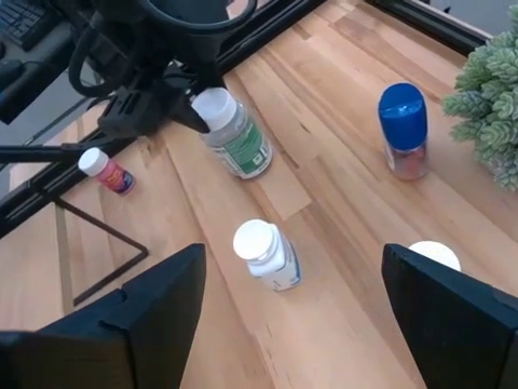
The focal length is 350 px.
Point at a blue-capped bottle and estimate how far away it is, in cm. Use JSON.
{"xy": [400, 106], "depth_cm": 31.0}
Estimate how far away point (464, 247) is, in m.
0.320
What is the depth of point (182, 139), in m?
0.554
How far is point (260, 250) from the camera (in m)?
0.306
